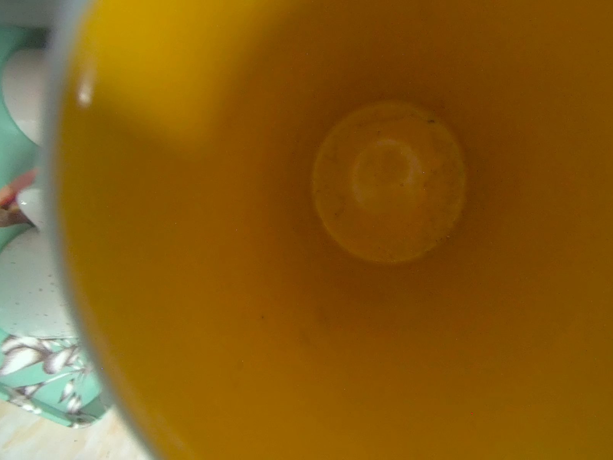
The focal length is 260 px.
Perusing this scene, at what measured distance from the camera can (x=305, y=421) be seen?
0.195 feet

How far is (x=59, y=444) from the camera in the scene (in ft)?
0.902

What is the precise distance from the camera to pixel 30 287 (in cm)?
23.6

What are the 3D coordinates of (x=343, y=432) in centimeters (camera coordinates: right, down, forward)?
(0.9, 4.3, 5.9)

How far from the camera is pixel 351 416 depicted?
6.3cm

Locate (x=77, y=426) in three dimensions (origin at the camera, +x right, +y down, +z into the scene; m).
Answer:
(-0.208, 0.168, 0.269)

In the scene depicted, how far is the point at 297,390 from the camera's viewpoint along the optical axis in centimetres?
6.4

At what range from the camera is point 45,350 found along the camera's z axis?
0.252m

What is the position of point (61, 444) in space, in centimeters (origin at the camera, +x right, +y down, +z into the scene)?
(-22.7, 18.7, 27.6)

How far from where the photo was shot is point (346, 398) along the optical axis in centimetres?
6.7

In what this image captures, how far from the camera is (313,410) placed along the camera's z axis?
62mm

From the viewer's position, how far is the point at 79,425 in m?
0.271
